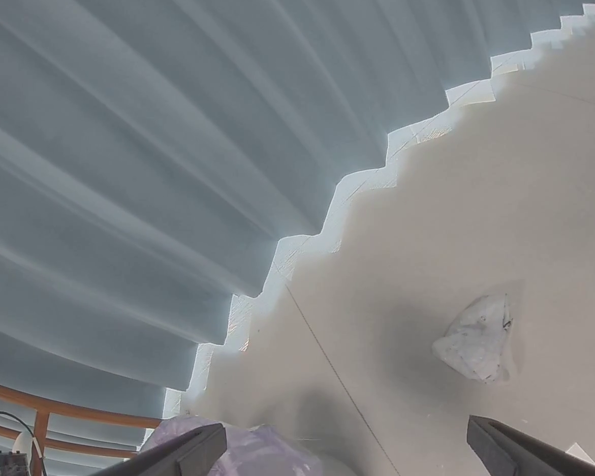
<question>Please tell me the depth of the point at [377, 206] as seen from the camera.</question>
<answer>Around 552 mm.</answer>
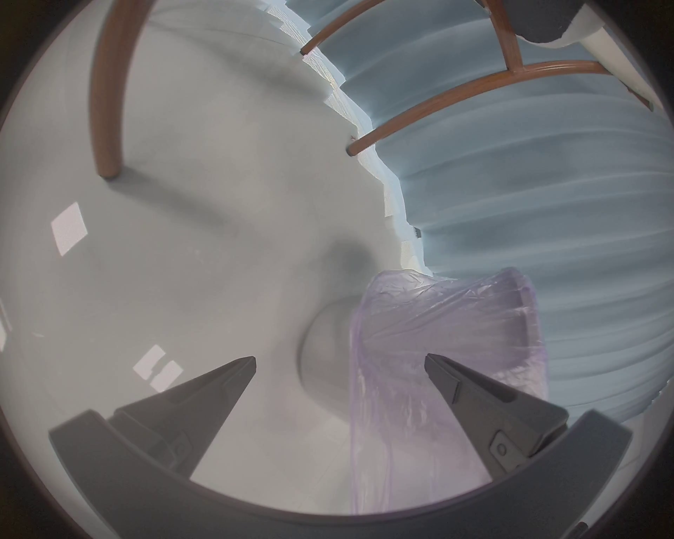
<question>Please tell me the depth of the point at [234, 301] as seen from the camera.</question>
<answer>Around 175 mm.</answer>
